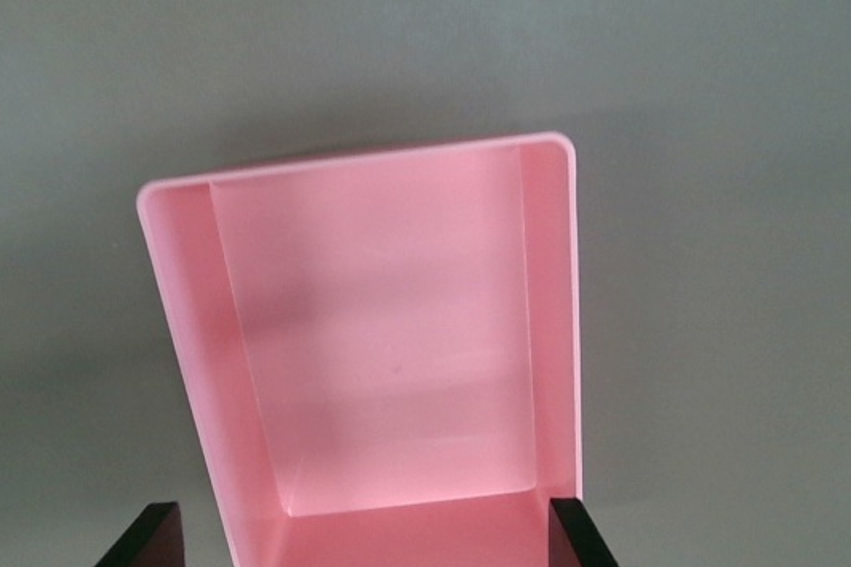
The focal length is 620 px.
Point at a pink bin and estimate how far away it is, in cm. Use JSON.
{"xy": [389, 362], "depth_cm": 48.1}
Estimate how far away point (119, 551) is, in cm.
12.5
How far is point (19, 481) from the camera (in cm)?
50.6
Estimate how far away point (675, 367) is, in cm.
48.9
